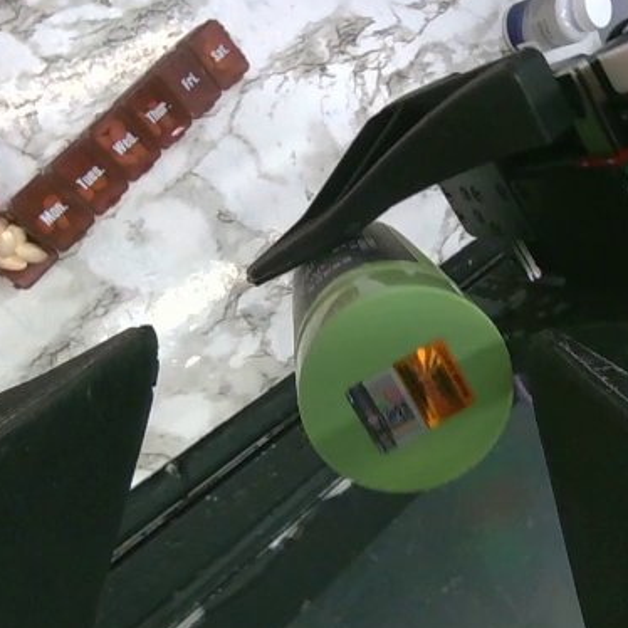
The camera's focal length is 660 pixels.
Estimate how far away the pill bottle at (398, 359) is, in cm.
14.7
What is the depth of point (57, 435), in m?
0.101
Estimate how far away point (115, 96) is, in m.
0.403
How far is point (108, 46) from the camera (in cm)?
40.0
